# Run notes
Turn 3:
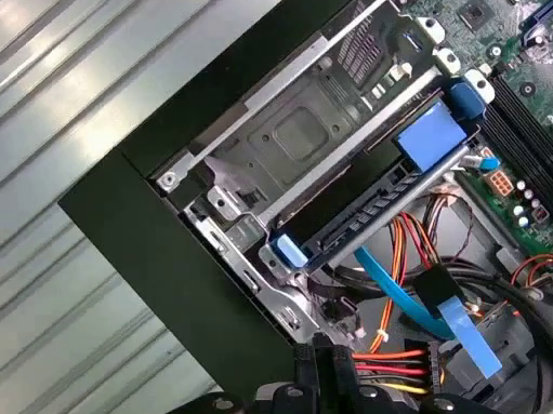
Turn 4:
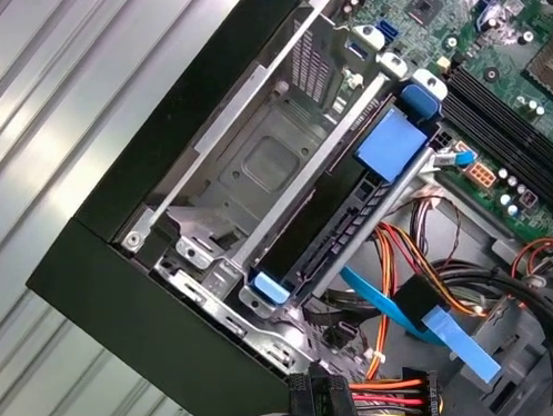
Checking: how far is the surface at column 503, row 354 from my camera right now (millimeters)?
roughly 294 mm
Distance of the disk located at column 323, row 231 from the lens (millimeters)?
roughly 199 mm
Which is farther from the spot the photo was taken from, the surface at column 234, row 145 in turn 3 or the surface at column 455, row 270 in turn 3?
the surface at column 234, row 145 in turn 3
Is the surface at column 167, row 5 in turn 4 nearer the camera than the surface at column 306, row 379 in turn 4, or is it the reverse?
the surface at column 306, row 379 in turn 4
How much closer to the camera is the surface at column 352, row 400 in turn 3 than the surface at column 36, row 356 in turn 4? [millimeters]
257 mm
